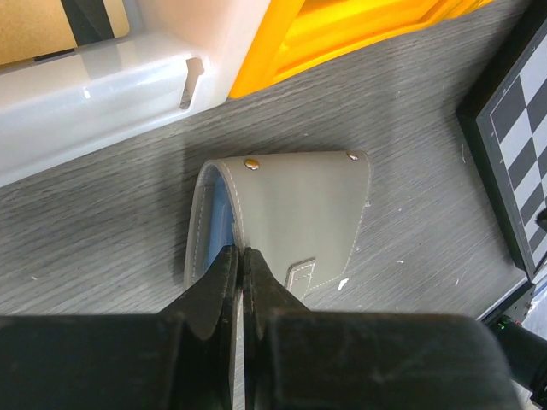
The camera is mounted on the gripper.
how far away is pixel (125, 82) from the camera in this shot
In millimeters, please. It's roughly 92 millimeters from the lens.
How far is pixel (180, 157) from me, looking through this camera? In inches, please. Roughly 6.2 inches.
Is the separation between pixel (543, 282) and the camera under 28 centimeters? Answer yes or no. no
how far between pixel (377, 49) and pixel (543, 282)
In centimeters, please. roughly 52.8 centimeters
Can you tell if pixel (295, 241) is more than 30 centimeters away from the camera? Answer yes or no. no
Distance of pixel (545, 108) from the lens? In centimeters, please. 31.0 centimeters from the camera.
